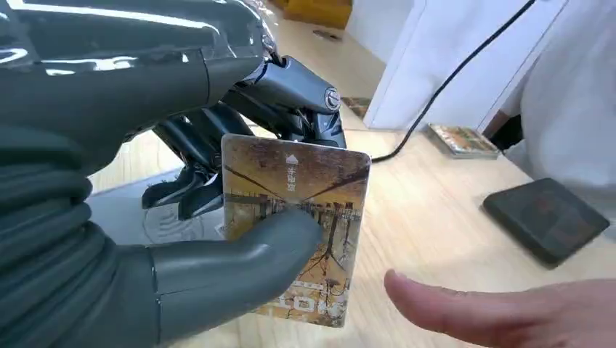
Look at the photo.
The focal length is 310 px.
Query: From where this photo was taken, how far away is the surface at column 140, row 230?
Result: approximately 17.7 cm
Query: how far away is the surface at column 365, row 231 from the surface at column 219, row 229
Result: approximately 10.6 cm
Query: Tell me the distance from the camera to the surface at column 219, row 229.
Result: approximately 19.2 cm
